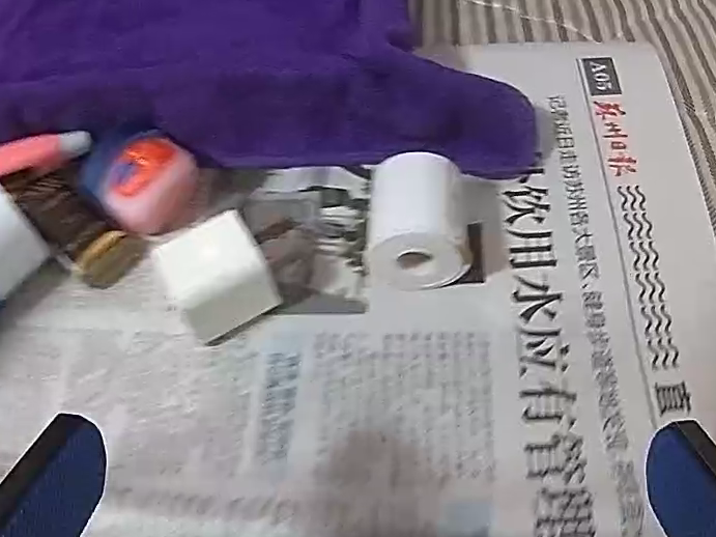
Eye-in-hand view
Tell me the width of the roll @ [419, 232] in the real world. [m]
around 0.027 m
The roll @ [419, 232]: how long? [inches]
around 1.6 in
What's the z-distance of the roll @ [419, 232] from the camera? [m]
around 0.175 m
